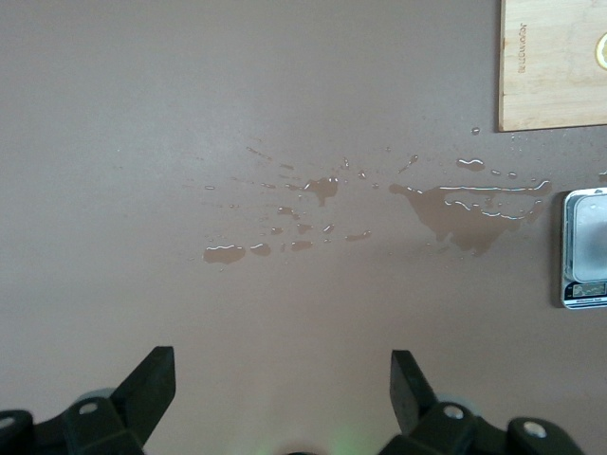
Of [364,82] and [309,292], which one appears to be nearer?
[364,82]

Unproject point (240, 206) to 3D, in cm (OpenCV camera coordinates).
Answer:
(-11.1, -4.3, 61.8)

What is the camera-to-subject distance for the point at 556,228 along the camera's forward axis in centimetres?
61.4

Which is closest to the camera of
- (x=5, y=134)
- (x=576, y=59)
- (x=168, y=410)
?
(x=576, y=59)

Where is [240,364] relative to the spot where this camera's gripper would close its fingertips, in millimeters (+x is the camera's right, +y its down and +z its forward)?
(-111, 183, 511)

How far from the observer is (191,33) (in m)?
0.567

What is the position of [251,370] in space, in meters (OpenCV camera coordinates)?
(-0.101, 0.256, 0.677)

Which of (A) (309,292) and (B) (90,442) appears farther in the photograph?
(A) (309,292)

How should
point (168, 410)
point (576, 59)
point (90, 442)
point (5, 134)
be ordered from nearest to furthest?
1. point (90, 442)
2. point (576, 59)
3. point (5, 134)
4. point (168, 410)

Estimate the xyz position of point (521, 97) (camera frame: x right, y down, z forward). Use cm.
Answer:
(33.3, -20.9, 56.5)

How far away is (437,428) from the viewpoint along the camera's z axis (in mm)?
97

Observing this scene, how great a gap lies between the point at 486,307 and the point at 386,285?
181mm

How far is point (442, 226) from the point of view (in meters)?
0.618

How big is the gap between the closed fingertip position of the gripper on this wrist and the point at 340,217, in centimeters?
46.7

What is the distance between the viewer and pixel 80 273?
2.124 feet

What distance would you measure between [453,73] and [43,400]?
3.071 ft

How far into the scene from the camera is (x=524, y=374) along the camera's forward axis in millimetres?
666

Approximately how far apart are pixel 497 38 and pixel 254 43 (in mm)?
373

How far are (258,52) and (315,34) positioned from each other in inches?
3.63

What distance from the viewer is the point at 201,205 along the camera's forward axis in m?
0.620

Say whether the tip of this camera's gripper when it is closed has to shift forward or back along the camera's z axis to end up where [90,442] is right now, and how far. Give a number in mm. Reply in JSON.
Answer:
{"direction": "back", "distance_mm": 78}

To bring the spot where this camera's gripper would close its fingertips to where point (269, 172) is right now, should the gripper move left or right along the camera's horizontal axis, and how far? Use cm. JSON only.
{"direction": "left", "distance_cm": 5.0}

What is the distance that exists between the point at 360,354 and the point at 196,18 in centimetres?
62.4

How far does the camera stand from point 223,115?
23.22 inches

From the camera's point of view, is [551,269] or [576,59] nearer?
[576,59]

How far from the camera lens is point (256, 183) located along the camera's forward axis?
0.610 metres

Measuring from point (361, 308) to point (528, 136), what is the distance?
0.393 metres
